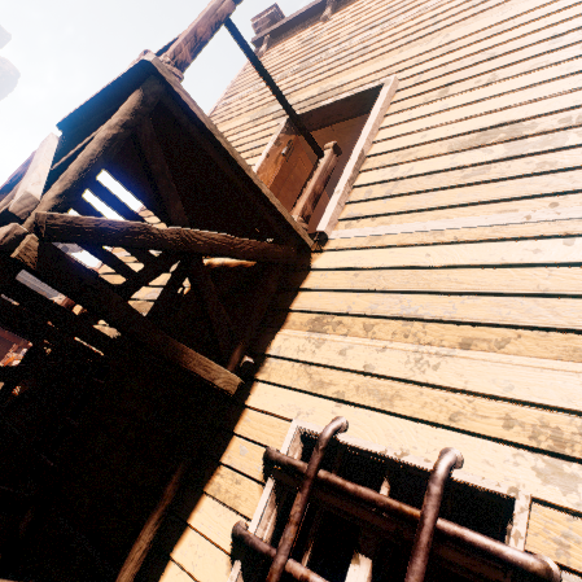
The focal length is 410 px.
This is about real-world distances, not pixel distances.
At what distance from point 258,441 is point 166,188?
1849 millimetres

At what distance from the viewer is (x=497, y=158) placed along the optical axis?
3170 millimetres

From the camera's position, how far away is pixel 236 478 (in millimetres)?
2897

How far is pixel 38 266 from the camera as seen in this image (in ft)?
6.87

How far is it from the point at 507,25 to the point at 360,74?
1812mm

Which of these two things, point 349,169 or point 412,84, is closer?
point 349,169

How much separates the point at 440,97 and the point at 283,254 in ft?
7.59

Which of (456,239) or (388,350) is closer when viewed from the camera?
(388,350)

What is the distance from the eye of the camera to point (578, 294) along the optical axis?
7.49 ft

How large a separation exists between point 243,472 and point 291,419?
0.48 m

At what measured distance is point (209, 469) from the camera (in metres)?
3.08

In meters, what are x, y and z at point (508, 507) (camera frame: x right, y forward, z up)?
(1.00, 2.00, -0.99)

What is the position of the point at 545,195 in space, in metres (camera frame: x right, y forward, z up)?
(1.67, 2.76, 0.64)

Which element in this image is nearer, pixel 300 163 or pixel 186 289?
pixel 186 289

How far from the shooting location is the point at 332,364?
2957 mm

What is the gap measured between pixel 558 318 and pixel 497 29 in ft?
11.5

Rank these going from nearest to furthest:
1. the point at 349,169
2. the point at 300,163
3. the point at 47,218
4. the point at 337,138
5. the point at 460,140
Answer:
the point at 47,218 → the point at 460,140 → the point at 349,169 → the point at 300,163 → the point at 337,138

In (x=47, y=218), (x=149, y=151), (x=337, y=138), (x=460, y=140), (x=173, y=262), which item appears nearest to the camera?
(x=47, y=218)

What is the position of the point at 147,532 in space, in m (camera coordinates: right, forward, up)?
(-0.91, 2.68, -1.52)

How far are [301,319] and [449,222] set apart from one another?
1.36 metres

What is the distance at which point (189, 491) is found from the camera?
3.07 m

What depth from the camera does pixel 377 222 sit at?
3561 mm

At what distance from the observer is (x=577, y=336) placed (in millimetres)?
2187
